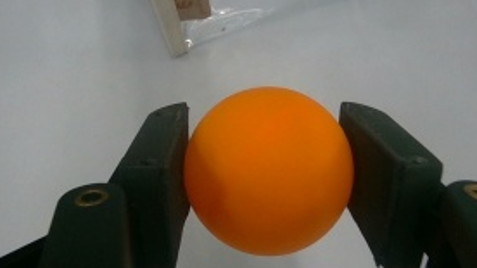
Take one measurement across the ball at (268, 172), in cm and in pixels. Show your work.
Physical size ~ 4.2 cm
Endpoints: (268, 87), (268, 255)
Apparent size = 255 - 87 = 168 px
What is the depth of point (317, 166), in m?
0.086
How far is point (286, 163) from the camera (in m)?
0.086
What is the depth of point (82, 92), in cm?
23.6
